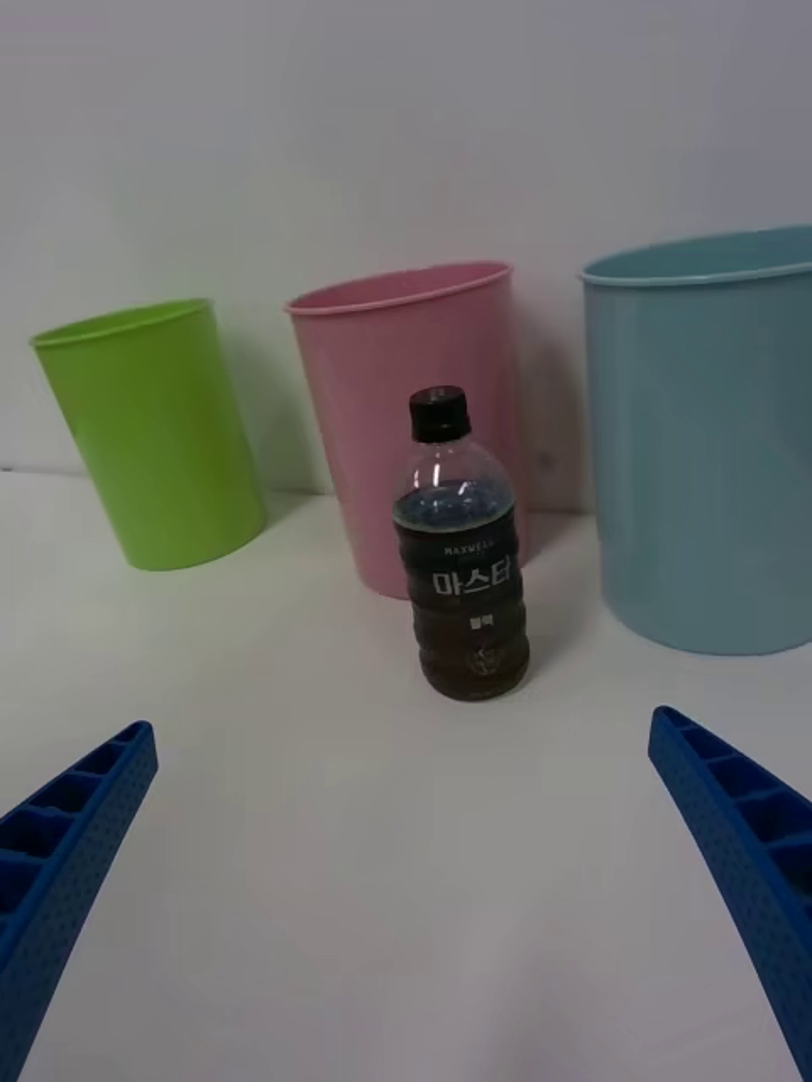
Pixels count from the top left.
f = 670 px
open gripper how much for the bottle at (459,548)? Answer in a sentence.
Side to side, the width of the bottle at (459,548) is about 66 mm.
Estimate how far from the lens the bottle at (459,548) is. Answer in a sentence.
In this image, the depth of the bottle at (459,548) is roughly 348 mm.
Next: overall length of the bottle at (459,548). Answer in a sentence.
Physically, the bottle at (459,548) is about 184 mm in length.
